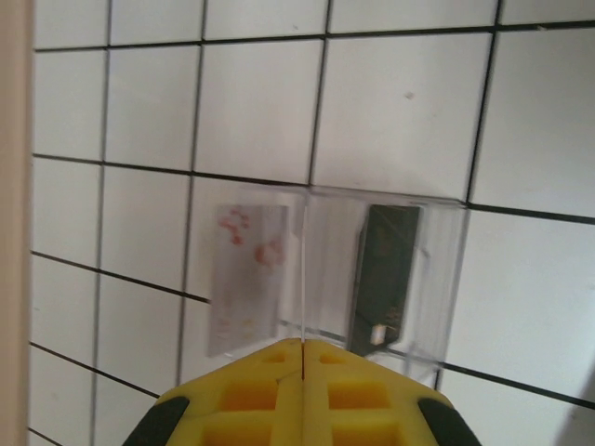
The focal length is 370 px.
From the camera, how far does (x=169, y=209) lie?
0.995 feet

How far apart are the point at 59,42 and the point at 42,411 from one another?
37.8cm

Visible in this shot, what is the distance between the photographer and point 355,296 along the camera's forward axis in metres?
0.190

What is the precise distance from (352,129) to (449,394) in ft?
0.585

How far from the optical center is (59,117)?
0.347 meters

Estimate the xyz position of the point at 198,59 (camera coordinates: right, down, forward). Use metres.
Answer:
(-0.075, -0.127, 0.281)

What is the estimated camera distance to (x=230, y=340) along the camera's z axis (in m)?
0.209

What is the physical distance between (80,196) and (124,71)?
123 millimetres

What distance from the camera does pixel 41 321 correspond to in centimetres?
38.2

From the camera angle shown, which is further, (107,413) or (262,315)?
(107,413)

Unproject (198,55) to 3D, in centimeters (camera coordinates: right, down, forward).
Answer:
(-7.5, -13.0, 28.0)

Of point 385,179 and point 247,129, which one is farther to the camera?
point 247,129

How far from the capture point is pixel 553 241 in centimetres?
20.0

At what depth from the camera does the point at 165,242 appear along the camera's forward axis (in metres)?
0.307

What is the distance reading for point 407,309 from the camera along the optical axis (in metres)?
0.232

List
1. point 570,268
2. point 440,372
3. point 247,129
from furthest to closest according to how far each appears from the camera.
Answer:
point 247,129 > point 440,372 > point 570,268

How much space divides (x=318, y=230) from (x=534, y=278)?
13.0cm
